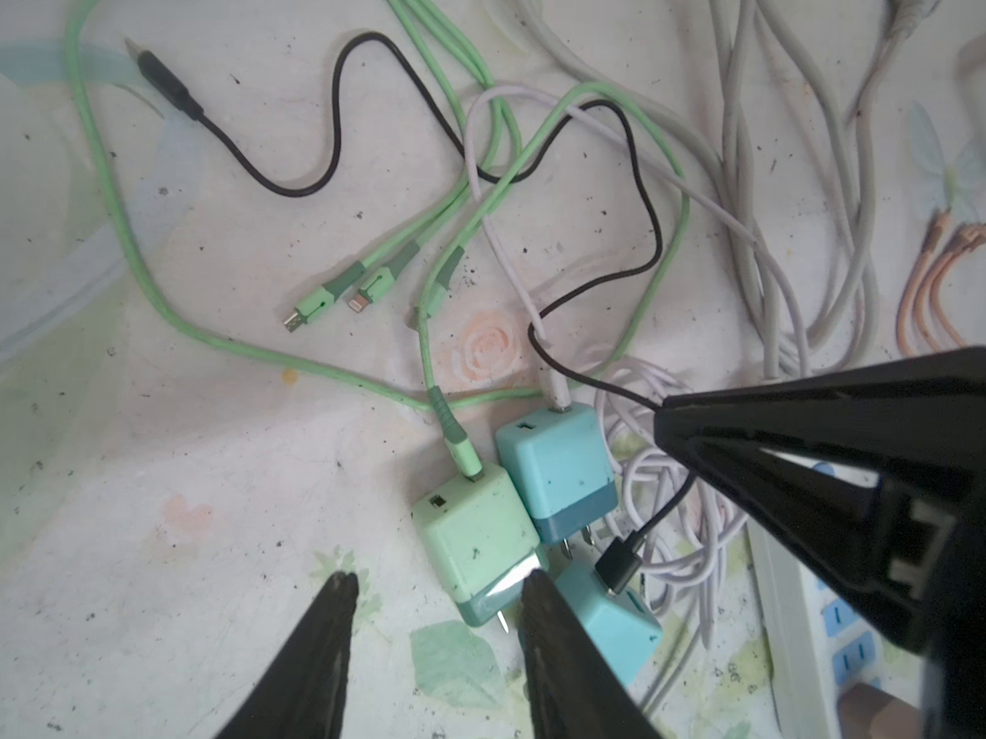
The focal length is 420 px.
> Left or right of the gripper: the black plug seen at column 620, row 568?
Hmm, right.
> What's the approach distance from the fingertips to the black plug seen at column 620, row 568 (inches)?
The black plug seen at column 620, row 568 is 2.3 inches ahead.
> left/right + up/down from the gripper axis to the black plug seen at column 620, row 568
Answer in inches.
Move 3.1 inches right and 2.6 inches down.
